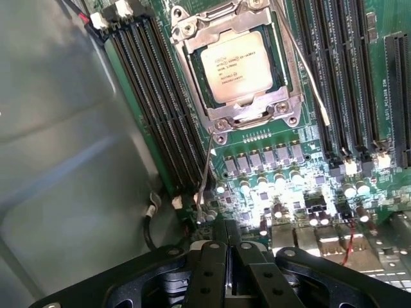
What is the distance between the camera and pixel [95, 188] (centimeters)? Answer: ~15.7 cm
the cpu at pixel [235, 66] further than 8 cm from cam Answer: yes
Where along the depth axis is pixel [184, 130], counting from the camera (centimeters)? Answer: ~20.7 cm
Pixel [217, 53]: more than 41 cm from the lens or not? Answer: no
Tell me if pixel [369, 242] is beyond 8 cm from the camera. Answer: yes
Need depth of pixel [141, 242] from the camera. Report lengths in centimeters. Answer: ~18.8 cm
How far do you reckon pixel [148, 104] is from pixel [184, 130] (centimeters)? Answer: ~3.5 cm
